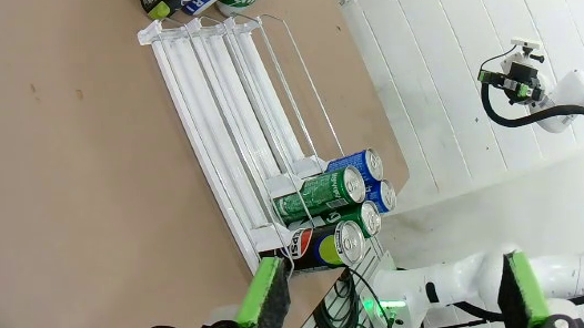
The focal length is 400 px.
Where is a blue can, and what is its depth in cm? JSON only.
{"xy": [381, 192], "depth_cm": 59.2}
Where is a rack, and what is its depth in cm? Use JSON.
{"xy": [254, 162], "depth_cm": 57.6}
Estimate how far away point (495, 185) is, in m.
1.909
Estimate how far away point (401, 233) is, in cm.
222.7
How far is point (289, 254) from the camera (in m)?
0.481
